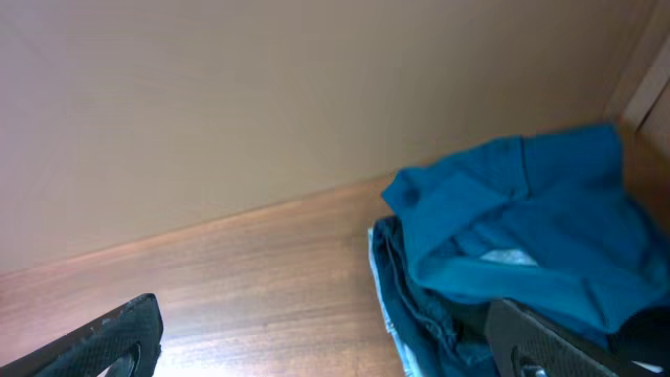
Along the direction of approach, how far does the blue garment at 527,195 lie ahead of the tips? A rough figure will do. 22 cm.
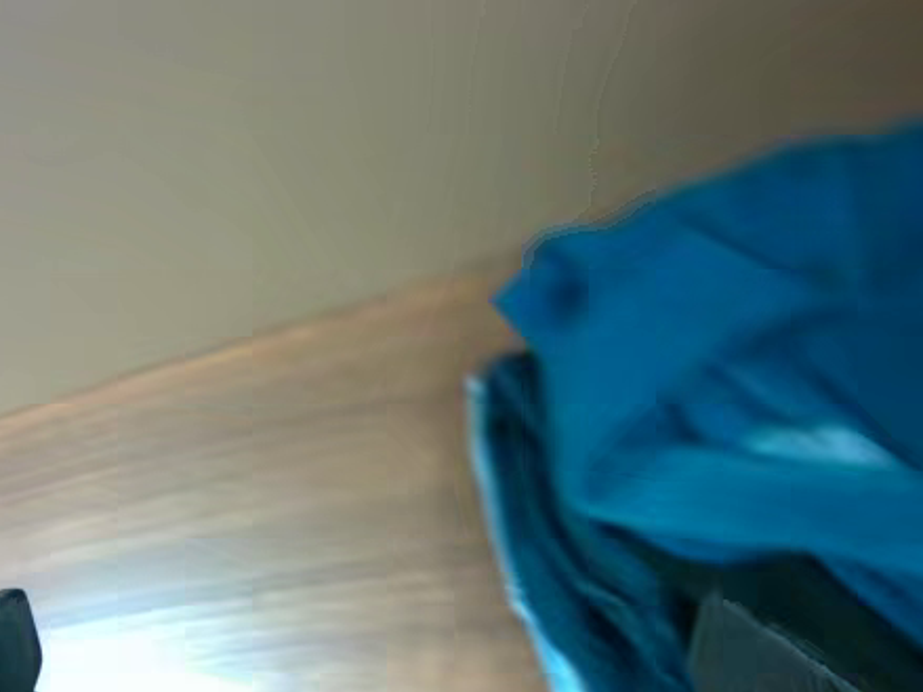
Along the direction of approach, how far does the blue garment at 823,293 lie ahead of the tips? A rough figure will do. 18 cm.
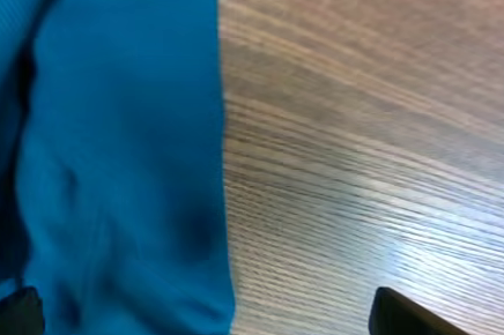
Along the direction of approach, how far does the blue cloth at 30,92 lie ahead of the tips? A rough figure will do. 4 cm.
